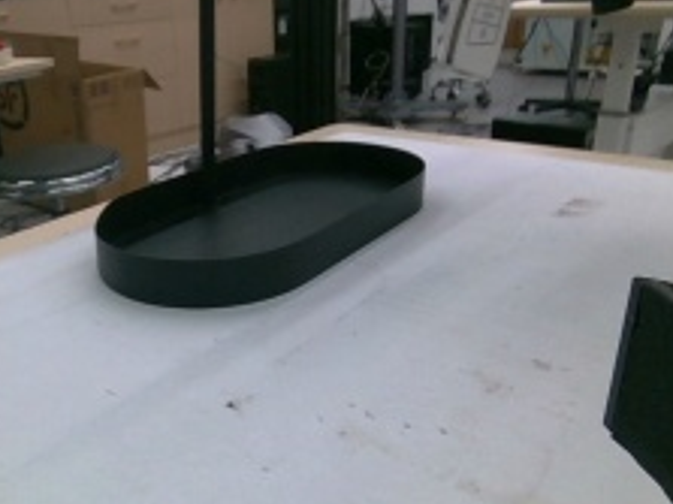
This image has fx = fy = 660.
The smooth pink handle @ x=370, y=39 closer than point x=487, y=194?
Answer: not in view
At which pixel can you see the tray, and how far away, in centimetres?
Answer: x=255, y=273, 36.9 centimeters
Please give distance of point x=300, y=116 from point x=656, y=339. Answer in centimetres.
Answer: 282.8
